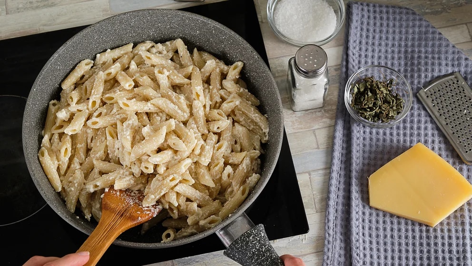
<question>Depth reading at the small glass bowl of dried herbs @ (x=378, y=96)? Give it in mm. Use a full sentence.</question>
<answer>The small glass bowl of dried herbs @ (x=378, y=96) appears at a camera distance of 747 mm.</answer>
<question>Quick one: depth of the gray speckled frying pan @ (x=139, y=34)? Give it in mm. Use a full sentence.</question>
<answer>In this image, the depth of the gray speckled frying pan @ (x=139, y=34) is roughly 764 mm.</answer>
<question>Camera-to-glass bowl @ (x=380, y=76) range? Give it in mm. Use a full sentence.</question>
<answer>In camera coordinates, the glass bowl @ (x=380, y=76) has a depth of 787 mm.</answer>
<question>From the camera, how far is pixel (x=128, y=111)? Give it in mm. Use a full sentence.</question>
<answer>From the viewpoint of this photo, pixel (x=128, y=111) is 703 mm away.</answer>
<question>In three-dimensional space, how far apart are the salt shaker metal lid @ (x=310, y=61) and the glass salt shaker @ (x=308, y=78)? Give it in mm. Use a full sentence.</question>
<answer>The distance from the salt shaker metal lid @ (x=310, y=61) to the glass salt shaker @ (x=308, y=78) is 21 mm.</answer>
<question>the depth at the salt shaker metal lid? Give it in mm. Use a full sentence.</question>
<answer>The camera depth at the salt shaker metal lid is 717 mm.</answer>
